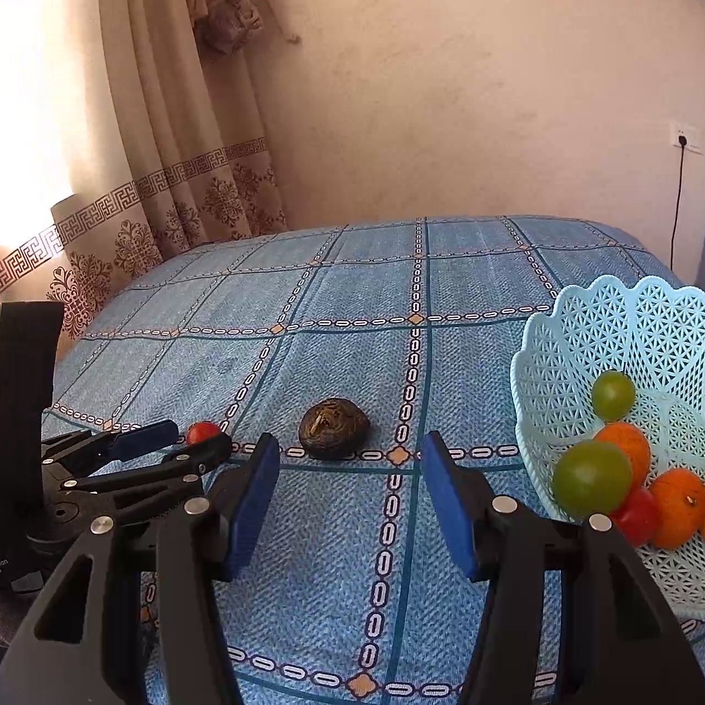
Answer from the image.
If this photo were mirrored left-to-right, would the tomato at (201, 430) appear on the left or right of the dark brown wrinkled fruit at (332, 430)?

right

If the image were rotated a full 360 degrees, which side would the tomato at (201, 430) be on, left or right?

left

